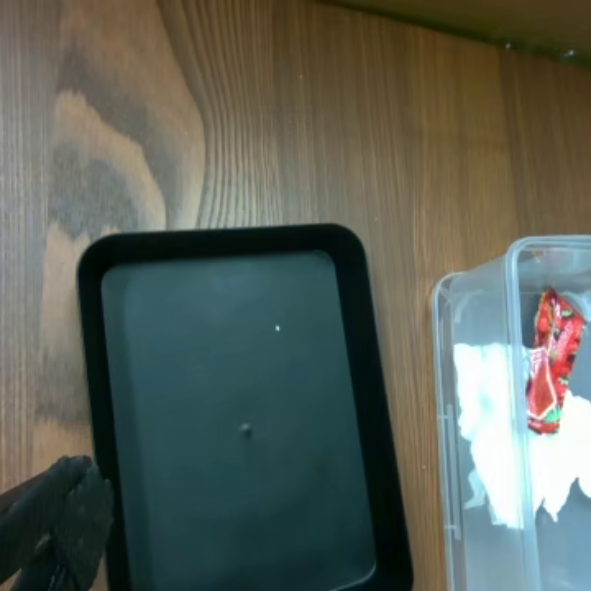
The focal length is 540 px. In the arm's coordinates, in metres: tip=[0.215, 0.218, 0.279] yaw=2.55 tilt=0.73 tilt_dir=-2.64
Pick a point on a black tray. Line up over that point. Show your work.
Black tray: pixel (240, 411)
Going straight down, the gripper lands at: (198, 416)
Gap right in the image ~ 0.028 m
Gap up in the image ~ 0.003 m
Image right, in the arm's axes = (cos(yaw), sin(yaw)) = (cos(2.55), sin(2.55)) = (-0.830, 0.558)
Image up, in the arm's axes = (-sin(yaw), cos(yaw)) = (-0.558, -0.830)
Move = gap right * image right + gap up * image up = 0.028 * (-0.830, 0.558) + 0.003 * (-0.558, -0.830) = (-0.025, 0.013) m
New position = tip + move = (0.215, 0.218) + (-0.025, 0.013) = (0.190, 0.231) m
Distance to move = sqrt((-0.025)**2 + 0.013**2) = 0.028 m
Lined up before moving (within 0.02 m)? 0.028 >= 0.02, so no
